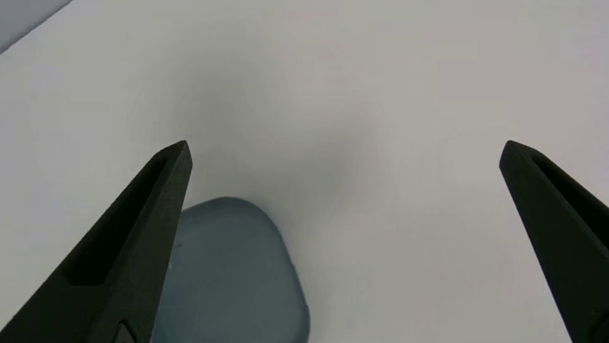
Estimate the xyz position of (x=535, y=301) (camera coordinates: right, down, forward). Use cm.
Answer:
(14.8, 8.4, 25.6)

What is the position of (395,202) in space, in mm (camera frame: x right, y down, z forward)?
(64, 22, 286)

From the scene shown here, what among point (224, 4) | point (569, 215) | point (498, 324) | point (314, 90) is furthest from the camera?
point (224, 4)

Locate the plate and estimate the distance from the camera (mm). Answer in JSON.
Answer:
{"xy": [235, 294], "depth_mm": 319}

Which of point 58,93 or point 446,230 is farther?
point 58,93

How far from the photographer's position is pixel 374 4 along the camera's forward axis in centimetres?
29.3

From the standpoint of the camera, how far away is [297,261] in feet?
1.008

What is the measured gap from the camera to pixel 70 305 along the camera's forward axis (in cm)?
7.0

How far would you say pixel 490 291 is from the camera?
264mm

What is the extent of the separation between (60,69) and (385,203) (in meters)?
0.320

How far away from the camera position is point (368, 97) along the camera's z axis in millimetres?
294

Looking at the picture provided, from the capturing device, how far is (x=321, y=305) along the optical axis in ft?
0.989

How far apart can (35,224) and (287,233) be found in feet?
0.834

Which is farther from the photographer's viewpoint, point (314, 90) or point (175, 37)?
point (175, 37)

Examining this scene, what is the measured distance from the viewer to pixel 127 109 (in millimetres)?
361

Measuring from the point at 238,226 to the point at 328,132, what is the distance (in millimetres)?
99

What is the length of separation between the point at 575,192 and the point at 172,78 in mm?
318

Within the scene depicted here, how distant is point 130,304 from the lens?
7.9 centimetres
